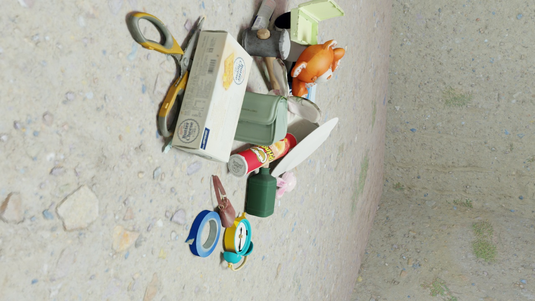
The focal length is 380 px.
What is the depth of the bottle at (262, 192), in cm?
94.9
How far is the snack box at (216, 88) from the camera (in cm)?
67.3
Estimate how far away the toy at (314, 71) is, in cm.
93.1
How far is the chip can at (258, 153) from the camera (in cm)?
90.6
